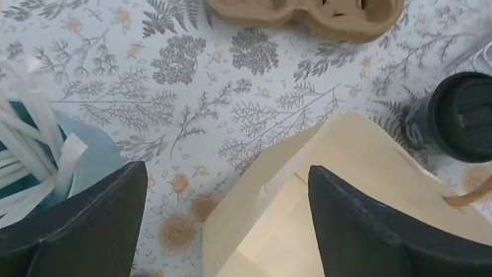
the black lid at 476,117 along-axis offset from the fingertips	158 millimeters.
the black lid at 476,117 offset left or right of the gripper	Right 235 millimeters.
